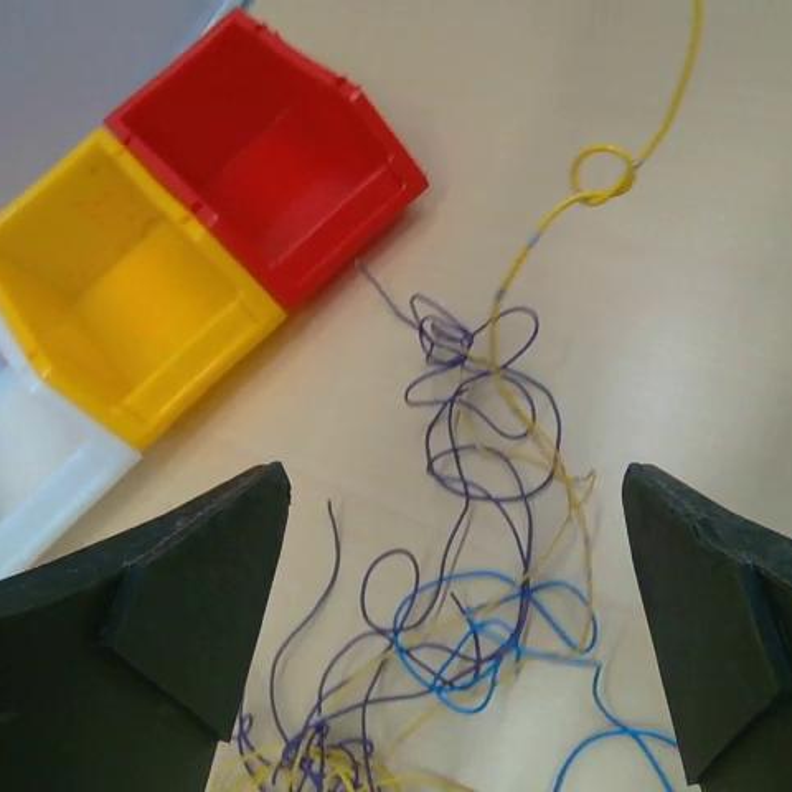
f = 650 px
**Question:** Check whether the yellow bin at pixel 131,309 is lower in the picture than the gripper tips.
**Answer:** no

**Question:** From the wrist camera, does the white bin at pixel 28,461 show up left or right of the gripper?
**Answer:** left

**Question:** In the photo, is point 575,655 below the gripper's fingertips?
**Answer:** yes

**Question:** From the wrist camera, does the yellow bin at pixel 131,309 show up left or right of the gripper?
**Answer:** left

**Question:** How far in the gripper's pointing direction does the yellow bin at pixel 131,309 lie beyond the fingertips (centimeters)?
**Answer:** 25.9

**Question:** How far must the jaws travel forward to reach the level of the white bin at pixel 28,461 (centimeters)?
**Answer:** 16.1

